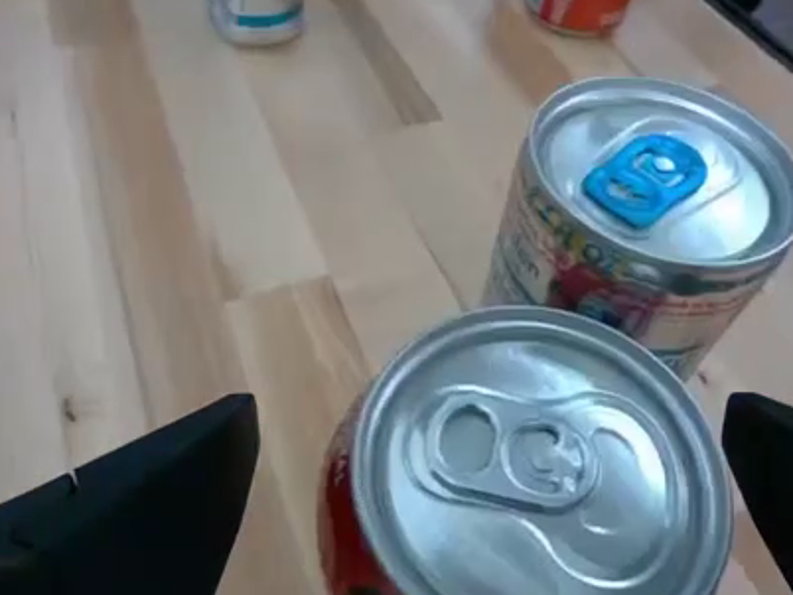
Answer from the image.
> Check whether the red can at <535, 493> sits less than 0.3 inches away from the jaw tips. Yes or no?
No
